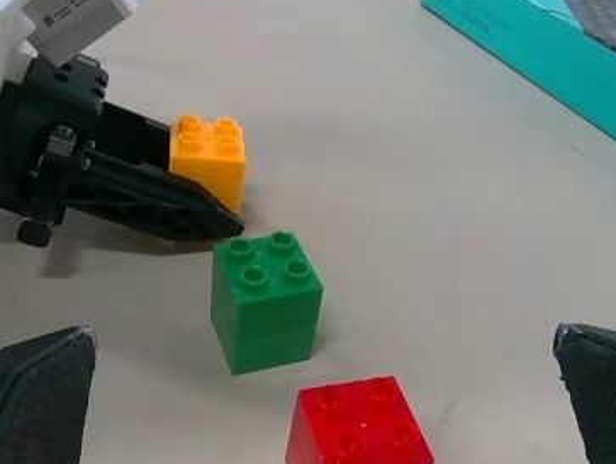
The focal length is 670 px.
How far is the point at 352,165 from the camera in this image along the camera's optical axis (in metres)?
0.35

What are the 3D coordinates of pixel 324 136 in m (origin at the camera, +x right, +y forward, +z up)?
(0.009, 0.368, 0.051)

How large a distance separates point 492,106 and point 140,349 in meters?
0.28

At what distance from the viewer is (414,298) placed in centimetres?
27.9

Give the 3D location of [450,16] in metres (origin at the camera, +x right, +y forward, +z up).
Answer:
(0.103, 0.510, 0.157)

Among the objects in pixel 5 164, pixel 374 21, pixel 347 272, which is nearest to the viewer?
pixel 5 164

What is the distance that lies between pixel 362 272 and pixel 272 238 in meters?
0.07

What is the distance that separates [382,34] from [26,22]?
315 millimetres

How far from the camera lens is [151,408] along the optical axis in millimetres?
220

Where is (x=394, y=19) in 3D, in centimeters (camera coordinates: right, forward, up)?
(6.3, 51.3, 15.6)

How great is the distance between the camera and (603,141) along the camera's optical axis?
1.337 feet

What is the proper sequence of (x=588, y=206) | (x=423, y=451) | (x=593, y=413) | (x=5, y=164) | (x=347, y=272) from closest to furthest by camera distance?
(x=593, y=413)
(x=423, y=451)
(x=5, y=164)
(x=347, y=272)
(x=588, y=206)

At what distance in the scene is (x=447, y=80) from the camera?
17.47 inches

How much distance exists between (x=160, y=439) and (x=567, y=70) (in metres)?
0.34

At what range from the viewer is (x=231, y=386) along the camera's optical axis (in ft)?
0.76

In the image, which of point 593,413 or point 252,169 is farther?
point 252,169

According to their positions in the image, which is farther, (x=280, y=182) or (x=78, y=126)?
(x=280, y=182)

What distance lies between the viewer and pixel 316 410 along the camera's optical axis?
0.599 ft

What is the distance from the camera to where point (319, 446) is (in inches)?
6.89

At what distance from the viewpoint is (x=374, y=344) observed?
256 mm

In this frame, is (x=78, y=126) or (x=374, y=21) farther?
(x=374, y=21)

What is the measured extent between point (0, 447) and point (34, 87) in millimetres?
198

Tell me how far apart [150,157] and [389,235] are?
0.365 feet
